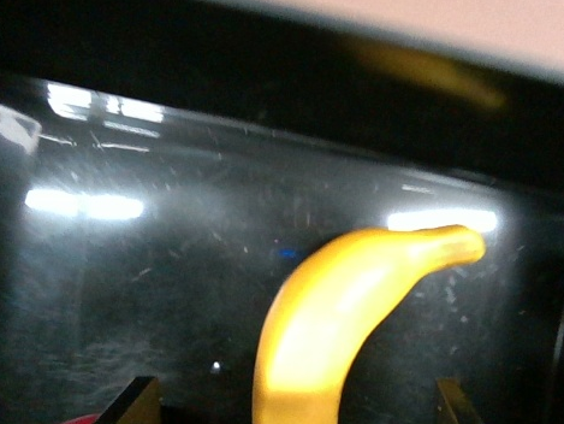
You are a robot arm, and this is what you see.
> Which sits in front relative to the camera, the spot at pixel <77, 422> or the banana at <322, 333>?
The banana at <322, 333>
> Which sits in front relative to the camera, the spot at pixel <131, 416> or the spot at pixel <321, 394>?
The spot at pixel <131, 416>
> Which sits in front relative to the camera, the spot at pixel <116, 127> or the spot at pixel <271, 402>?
The spot at pixel <271, 402>
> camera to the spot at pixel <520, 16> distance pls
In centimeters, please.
Around 21 cm
